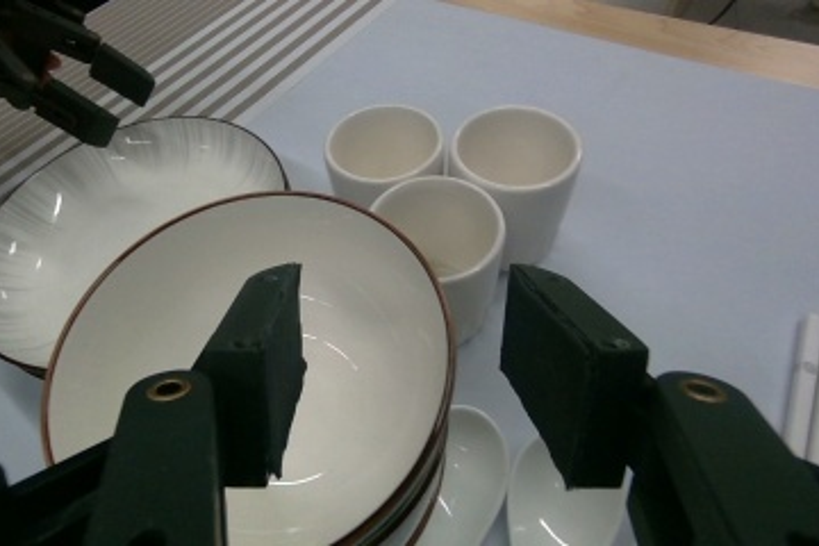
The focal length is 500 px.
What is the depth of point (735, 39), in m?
0.409
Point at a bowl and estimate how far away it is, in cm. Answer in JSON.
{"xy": [174, 164], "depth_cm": 33.5}
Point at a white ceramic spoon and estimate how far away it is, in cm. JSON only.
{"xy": [476, 449], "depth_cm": 21.5}
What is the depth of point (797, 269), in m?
0.260
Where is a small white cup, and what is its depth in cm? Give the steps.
Pixel: (440, 210)
Edge pixels: (416, 180), (492, 296)
Size in the image = √((492 − 416)² + (296 − 180)²) = 139 px
Real size ≈ 6.6 cm
Distance = focal length × real size / size in the image = 500 × 6.6 / 139 = 23.7 cm
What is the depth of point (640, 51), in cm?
38.2
